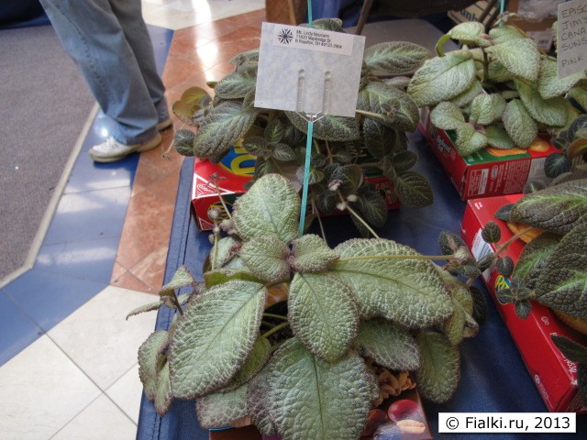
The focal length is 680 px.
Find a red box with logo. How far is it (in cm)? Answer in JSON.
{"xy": [243, 174], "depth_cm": 73.1}
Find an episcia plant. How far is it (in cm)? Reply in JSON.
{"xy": [330, 133], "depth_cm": 63.7}
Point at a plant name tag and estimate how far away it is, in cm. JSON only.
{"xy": [308, 70], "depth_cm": 54.1}
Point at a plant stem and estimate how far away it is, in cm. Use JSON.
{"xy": [397, 257], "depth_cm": 52.6}
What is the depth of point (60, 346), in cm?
97.7
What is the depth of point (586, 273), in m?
0.497
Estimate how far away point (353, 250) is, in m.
0.538
